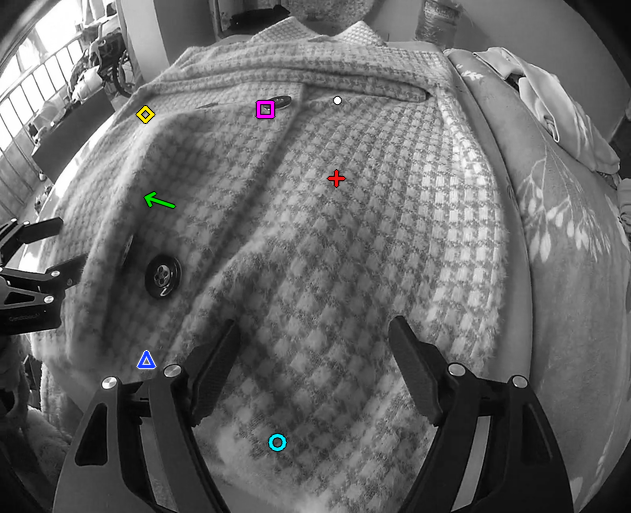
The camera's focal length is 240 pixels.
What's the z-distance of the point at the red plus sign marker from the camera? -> Somewhere near 15.1 cm.
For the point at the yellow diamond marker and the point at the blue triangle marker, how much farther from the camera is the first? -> Looks like 11.6 cm.
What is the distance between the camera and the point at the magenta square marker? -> Depth: 18.0 cm.
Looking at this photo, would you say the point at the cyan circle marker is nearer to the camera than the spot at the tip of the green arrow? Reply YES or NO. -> YES
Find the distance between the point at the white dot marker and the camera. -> Depth: 20.0 cm.
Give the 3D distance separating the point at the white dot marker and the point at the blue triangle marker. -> It comes to 25.7 cm.
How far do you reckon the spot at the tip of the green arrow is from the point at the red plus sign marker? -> I get 12.5 cm.
